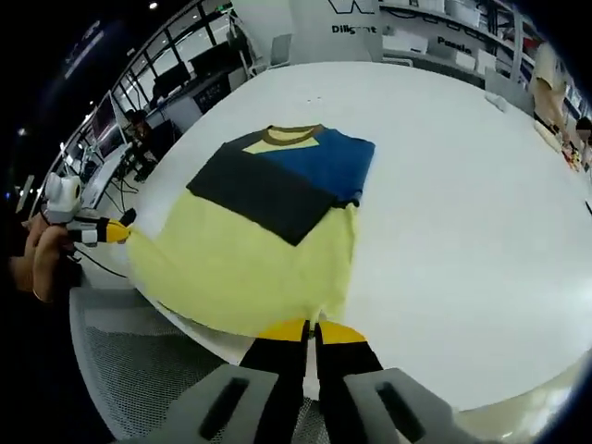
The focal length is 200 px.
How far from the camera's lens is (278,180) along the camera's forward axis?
0.997 feet

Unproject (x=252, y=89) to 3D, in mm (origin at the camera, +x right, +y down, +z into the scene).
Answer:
(-230, -609, 646)

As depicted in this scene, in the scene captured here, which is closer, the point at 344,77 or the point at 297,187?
the point at 297,187

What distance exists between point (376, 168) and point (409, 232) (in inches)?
4.69

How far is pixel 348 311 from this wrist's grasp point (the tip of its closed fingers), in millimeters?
80

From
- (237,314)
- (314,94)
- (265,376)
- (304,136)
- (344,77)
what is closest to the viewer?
(265,376)

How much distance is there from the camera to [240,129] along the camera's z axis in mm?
442

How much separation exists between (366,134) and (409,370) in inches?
15.08

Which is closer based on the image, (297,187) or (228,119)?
(297,187)

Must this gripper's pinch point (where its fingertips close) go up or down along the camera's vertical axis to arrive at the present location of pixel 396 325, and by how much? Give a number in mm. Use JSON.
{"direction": "down", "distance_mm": 44}

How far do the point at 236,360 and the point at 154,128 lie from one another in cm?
272.1

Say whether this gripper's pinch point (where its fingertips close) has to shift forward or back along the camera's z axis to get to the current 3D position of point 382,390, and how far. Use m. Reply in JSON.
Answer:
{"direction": "back", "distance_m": 0.081}

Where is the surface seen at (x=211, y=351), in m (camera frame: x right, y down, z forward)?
(-0.123, 0.154, 0.195)

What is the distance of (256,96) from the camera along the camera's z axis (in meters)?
0.572

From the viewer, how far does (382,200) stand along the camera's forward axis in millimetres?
253

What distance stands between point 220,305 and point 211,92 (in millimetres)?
2344

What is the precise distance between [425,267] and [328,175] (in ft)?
0.626

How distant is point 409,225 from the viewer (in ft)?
0.745

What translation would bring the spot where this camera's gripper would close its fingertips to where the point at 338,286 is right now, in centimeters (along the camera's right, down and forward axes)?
(2.3, 0.5, 8.1)

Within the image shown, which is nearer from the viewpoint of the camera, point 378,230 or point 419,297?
point 419,297

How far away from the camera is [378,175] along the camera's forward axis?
0.276 metres

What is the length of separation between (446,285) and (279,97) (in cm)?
64.4

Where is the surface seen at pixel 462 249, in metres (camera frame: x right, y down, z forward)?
(0.203, 0.023, 0.194)

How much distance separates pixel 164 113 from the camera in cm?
154.0

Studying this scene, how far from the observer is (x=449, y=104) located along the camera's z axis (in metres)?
0.369

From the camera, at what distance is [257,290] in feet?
0.735

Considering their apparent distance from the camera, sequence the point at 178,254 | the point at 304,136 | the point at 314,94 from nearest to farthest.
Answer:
the point at 178,254, the point at 304,136, the point at 314,94
